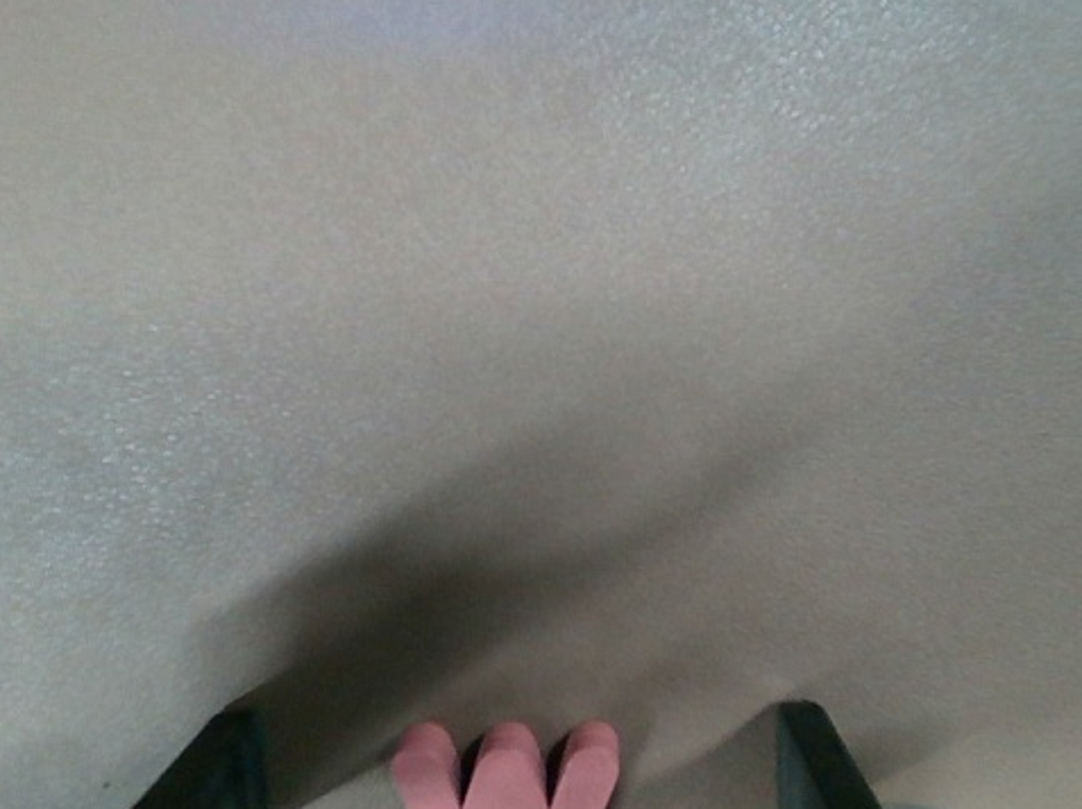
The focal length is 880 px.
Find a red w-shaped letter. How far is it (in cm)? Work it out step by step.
Pixel: (506, 803)
Endpoints: (404, 803), (606, 803)
Apparent span = 606 - 404 = 202 px
True span: about 3.2 cm
Distance from the camera = focal length * true span / apparent span = 880 * 3.2 / 202 = 13.9 cm
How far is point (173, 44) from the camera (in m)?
0.13
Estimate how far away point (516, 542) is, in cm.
13.9
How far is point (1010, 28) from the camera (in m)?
0.12
